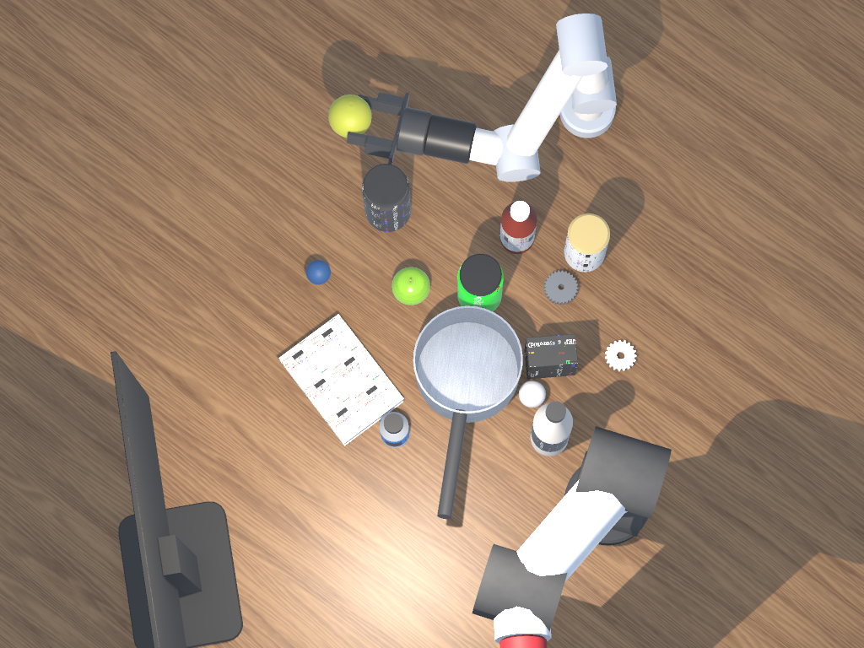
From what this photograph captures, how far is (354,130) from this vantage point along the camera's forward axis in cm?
343.8

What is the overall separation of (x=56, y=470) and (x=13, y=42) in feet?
2.359

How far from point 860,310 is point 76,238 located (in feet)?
4.147

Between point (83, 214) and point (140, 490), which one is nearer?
point (140, 490)

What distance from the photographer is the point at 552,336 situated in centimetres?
338.8

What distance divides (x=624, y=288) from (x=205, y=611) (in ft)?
2.748

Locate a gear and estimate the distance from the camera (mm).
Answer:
[623,349], 3471 mm

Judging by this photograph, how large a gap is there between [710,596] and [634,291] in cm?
49.8

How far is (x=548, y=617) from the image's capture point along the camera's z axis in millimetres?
3035

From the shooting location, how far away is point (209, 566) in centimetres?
340.0

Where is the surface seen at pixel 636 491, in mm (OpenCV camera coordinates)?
(284, 232, 3029)

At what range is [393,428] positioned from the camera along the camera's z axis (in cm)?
335.3

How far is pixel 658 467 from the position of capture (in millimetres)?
3028

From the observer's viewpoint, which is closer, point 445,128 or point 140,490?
point 140,490

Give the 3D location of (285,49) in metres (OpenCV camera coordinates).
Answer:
(-0.241, -0.452, 3.595)

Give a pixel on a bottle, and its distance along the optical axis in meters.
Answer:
[518, 227], 3.388 meters

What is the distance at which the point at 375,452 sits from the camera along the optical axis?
3447mm

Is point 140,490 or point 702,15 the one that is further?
point 702,15

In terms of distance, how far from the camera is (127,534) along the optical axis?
3.412 m
